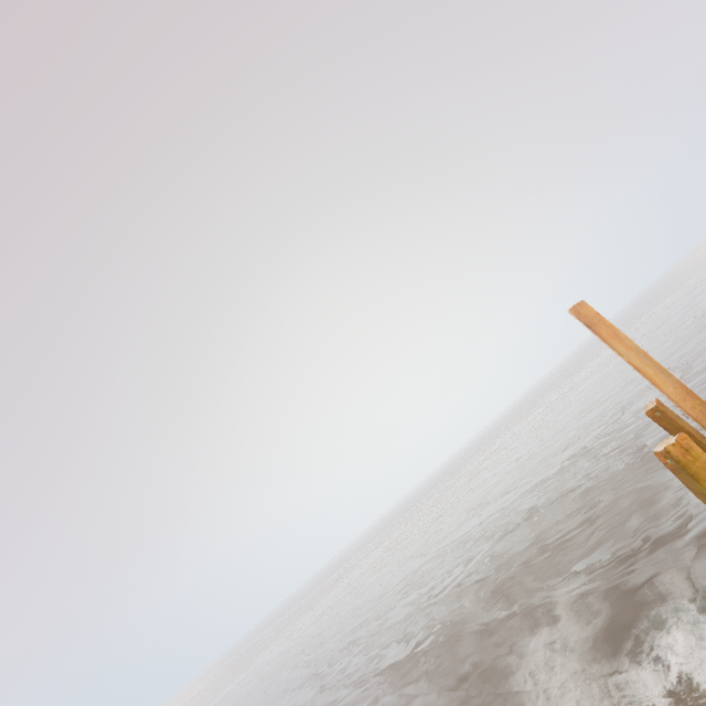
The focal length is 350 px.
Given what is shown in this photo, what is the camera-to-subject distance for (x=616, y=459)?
18594 millimetres

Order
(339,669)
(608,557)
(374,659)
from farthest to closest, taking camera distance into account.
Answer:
(339,669) > (374,659) > (608,557)

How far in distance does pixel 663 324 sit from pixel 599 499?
49219mm

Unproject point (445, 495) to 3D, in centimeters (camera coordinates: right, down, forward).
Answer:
(1944, 3015, 7450)

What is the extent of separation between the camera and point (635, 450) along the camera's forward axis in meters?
17.6

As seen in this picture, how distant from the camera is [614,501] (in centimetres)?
1457

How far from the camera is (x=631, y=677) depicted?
723cm

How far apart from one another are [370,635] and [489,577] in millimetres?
12319

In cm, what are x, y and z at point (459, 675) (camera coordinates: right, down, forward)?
(363, 1100, 1203)

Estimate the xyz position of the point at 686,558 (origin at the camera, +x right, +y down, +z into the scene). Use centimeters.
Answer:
(845, 521, 894)

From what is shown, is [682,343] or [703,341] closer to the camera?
[703,341]

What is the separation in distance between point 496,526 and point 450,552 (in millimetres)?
5728

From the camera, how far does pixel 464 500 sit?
47.1 metres

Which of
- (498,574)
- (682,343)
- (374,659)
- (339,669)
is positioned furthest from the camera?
(682,343)

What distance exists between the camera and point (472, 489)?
167ft

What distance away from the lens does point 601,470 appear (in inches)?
739

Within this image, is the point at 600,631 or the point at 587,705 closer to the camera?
the point at 587,705

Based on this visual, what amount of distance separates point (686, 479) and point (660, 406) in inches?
182

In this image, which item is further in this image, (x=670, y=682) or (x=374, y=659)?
(x=374, y=659)

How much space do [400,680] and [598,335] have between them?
16890 mm

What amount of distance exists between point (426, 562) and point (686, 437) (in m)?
31.8

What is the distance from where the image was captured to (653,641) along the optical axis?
760 centimetres

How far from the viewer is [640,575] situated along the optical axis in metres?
9.67
